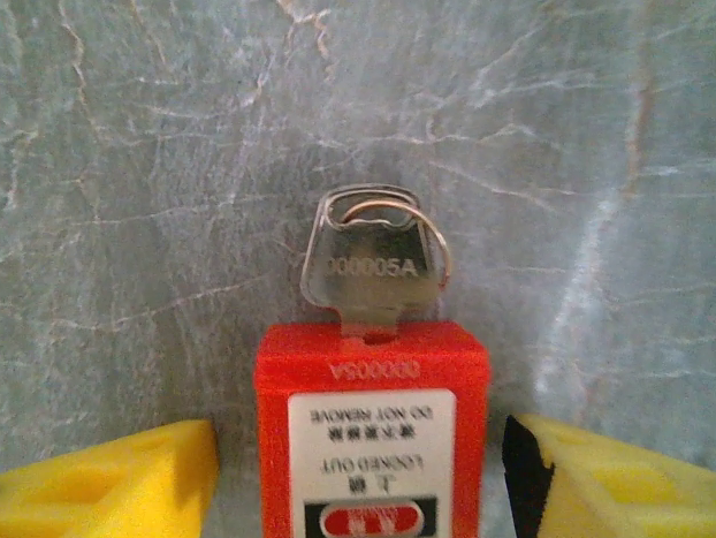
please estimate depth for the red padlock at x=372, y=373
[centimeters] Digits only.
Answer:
7
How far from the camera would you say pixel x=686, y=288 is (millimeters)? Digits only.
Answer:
96
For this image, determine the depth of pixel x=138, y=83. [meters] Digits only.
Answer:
0.08
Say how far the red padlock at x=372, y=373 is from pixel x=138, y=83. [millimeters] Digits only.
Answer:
67
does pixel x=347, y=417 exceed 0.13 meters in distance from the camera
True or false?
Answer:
false
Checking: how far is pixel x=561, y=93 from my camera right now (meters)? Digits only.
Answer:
0.09
